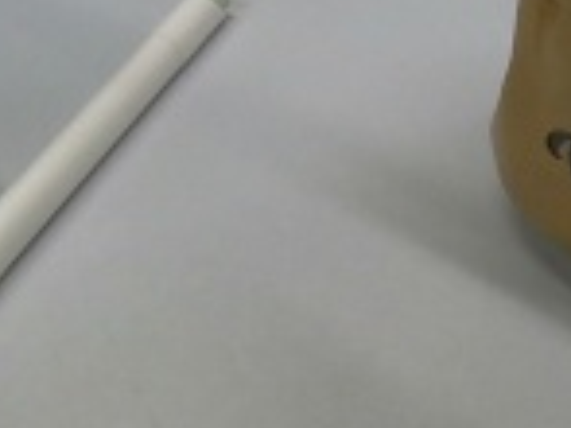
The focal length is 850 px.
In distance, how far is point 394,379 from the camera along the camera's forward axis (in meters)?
0.17

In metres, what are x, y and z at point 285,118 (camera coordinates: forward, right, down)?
(0.226, 0.000, -0.024)

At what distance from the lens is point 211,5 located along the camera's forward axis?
0.27 meters

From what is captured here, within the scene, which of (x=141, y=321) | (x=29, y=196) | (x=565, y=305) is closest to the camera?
(x=565, y=305)

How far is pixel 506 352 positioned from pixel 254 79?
0.11 metres

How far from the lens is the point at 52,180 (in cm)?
23.0

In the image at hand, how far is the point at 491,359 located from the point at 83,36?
175mm

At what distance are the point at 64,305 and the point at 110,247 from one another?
0.062 feet

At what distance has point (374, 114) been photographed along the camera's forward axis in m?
0.22

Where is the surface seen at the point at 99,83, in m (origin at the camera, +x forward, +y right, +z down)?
(0.258, -0.055, -0.038)

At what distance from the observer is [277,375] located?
17.2 cm

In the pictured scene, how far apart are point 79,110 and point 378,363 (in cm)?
12.8

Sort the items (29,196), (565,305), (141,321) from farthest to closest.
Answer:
(29,196)
(141,321)
(565,305)

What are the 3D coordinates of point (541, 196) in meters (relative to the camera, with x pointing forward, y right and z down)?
(0.163, 0.049, -0.003)

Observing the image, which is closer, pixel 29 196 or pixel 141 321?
pixel 141 321

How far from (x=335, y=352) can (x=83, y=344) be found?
2.32 inches

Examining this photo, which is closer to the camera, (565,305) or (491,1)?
(565,305)

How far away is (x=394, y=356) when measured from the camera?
16.8 centimetres

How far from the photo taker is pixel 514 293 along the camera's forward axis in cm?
17.2

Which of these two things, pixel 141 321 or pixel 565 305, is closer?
pixel 565 305

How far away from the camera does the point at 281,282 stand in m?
0.19

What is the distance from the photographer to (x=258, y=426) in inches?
6.50

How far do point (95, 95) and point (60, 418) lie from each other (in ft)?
0.35
